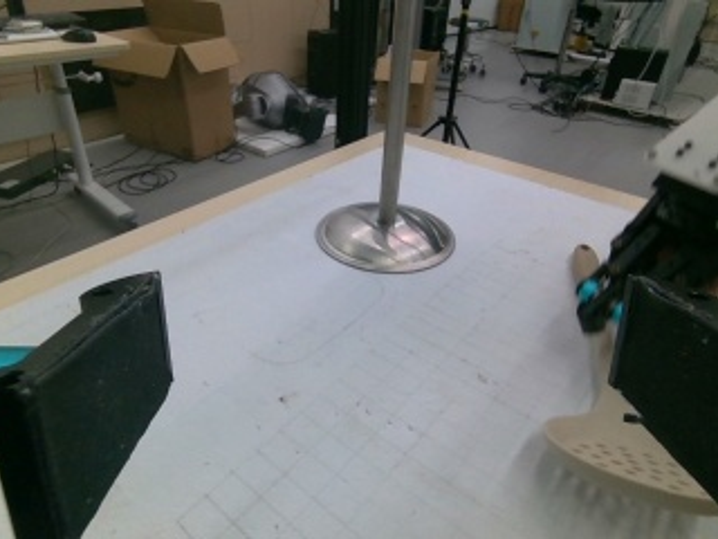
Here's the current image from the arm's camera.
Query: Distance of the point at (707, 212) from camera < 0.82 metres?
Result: yep
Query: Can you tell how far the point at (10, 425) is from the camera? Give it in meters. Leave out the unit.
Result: 0.05
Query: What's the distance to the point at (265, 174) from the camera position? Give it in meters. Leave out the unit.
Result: 2.15
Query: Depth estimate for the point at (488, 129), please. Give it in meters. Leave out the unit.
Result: 2.86
